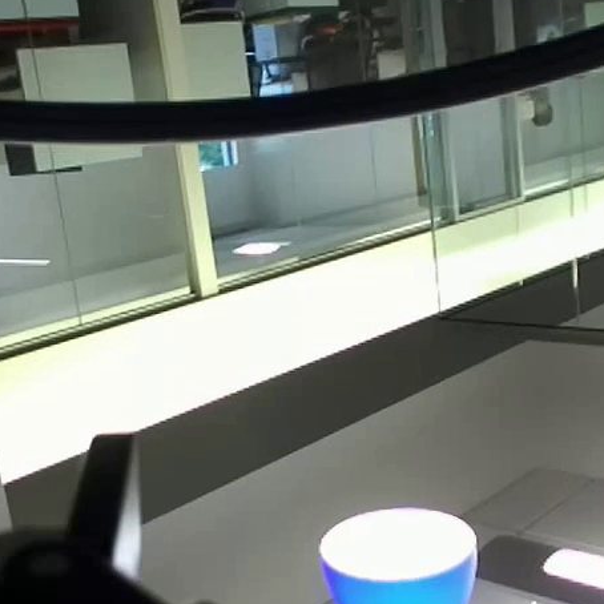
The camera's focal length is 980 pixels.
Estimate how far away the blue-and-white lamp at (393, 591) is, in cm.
129.1
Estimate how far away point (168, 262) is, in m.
4.654
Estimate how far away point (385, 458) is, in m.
3.262
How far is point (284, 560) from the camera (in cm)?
293.3
